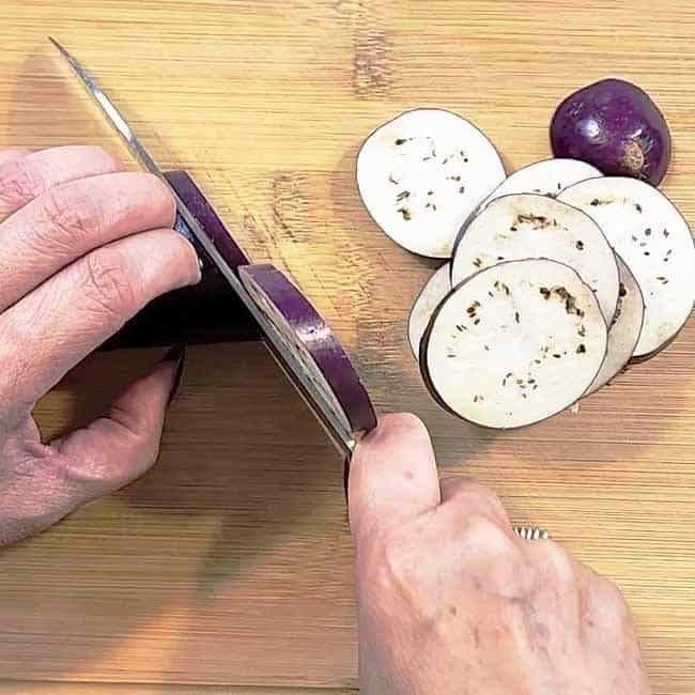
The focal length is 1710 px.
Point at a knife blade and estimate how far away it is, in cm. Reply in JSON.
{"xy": [218, 261], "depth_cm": 59.3}
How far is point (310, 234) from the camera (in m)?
0.642
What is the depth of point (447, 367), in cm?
59.9
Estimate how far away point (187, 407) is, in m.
0.635
